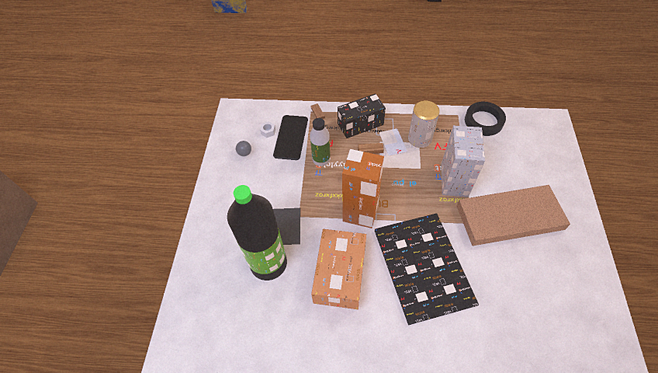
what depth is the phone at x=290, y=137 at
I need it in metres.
1.21
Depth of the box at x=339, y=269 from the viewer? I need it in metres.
0.93
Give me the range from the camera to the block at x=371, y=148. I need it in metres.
1.16
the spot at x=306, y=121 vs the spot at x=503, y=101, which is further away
spot at x=503, y=101
